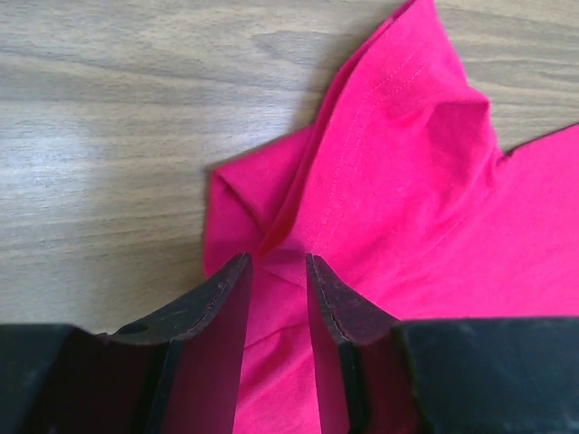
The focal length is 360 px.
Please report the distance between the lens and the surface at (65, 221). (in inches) Around 5.2 in.
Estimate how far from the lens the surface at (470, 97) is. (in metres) 0.165 m from the camera.
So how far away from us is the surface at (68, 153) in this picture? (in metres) It's roughly 0.128 m from the lens.
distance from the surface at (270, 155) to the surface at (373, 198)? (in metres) Somewhere around 0.059 m.
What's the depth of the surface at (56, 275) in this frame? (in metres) 0.135 m, roughly.
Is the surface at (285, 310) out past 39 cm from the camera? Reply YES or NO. NO
